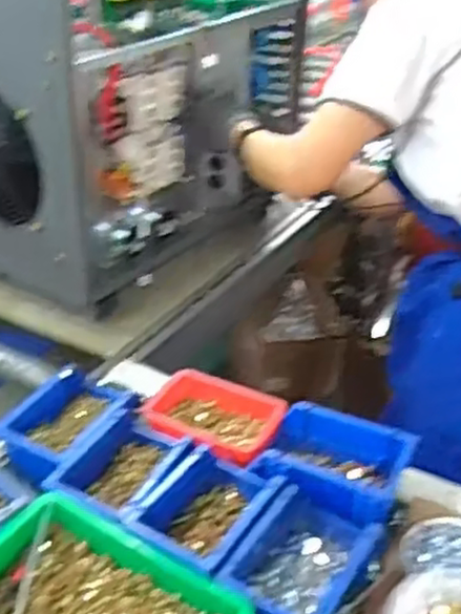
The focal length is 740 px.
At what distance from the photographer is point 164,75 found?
1126 millimetres

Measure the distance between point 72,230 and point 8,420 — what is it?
0.35m

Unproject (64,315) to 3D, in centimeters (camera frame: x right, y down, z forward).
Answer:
(-27.5, 1.4, 120.8)

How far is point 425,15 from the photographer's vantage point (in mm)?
1006

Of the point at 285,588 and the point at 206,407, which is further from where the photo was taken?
the point at 206,407

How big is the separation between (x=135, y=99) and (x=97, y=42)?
11.7 centimetres

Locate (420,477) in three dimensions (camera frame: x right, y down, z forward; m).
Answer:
(0.212, 0.191, 0.832)

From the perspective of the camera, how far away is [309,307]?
2.18m

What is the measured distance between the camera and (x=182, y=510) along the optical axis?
0.78 meters

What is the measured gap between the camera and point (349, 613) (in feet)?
2.29

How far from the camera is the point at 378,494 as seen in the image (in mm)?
752

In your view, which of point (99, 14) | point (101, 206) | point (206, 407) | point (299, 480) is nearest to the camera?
point (299, 480)

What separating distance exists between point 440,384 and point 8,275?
2.373 ft

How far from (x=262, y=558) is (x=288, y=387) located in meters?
1.30

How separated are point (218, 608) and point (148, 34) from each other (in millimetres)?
758

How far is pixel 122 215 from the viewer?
117.6 centimetres

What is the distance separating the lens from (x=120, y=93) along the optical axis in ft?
3.50

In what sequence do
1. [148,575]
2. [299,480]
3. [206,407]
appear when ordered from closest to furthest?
[148,575] → [299,480] → [206,407]

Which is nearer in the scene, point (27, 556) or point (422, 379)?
point (27, 556)

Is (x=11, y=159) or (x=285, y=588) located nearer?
(x=285, y=588)

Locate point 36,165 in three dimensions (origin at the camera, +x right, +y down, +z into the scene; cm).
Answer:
(-27.0, -19.7, 101.8)

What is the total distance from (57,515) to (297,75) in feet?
3.28

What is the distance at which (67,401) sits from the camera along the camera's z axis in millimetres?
892
